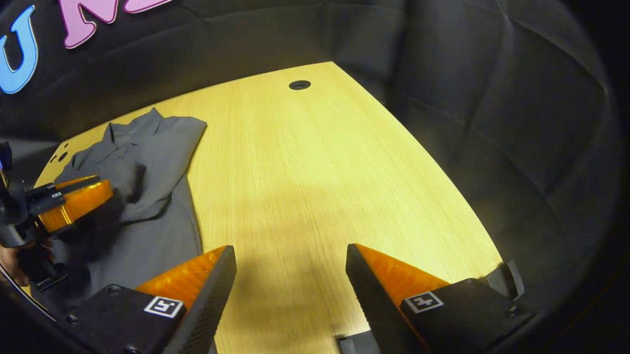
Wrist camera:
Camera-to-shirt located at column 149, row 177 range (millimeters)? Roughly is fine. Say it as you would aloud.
Two hundred eighty-two millimetres
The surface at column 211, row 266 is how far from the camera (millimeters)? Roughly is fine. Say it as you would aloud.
One hundred thirteen millimetres
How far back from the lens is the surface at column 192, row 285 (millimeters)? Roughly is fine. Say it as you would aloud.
Eighty-eight millimetres
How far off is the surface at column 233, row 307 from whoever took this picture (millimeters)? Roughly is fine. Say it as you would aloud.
One hundred ninety-three millimetres
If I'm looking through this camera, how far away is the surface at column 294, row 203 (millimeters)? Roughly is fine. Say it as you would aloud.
Two hundred eighty-five millimetres
